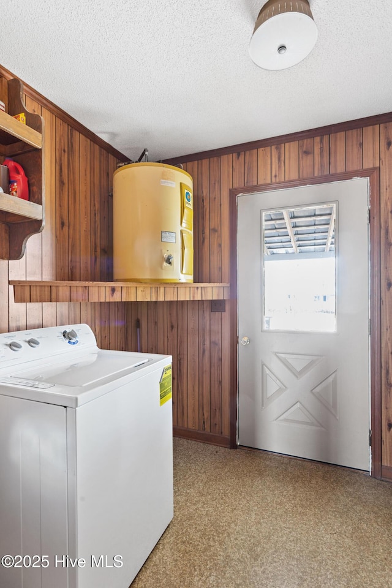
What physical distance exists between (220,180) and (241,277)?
81 centimetres

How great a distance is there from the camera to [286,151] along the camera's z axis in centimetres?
227

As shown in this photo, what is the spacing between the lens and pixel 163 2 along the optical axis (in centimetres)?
121

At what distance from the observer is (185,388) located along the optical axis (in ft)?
8.62

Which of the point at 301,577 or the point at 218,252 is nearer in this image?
the point at 301,577

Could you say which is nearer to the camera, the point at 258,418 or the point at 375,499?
the point at 375,499

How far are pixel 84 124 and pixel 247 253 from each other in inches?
57.7

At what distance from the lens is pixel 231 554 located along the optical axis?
4.83 ft

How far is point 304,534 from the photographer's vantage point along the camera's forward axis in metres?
1.59

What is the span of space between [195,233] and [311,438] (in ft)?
5.93

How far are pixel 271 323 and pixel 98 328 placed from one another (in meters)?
1.32

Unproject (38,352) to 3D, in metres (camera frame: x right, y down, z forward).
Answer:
(-0.76, 0.28, 1.48)

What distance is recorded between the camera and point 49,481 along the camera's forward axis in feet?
3.56

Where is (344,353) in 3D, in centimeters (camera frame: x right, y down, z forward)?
(104, 41, 213)

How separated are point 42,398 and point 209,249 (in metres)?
1.74

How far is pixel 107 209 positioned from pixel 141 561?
7.14 ft

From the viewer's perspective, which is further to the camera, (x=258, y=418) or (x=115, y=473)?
(x=258, y=418)

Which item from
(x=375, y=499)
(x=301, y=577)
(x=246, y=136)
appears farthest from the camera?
(x=246, y=136)

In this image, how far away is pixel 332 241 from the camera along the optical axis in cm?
216

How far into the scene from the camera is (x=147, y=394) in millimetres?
1438

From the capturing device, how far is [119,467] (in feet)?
4.06

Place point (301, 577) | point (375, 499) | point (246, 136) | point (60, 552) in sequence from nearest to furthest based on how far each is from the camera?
1. point (60, 552)
2. point (301, 577)
3. point (375, 499)
4. point (246, 136)

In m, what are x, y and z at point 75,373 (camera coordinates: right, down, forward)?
(-0.53, 0.35, 1.34)
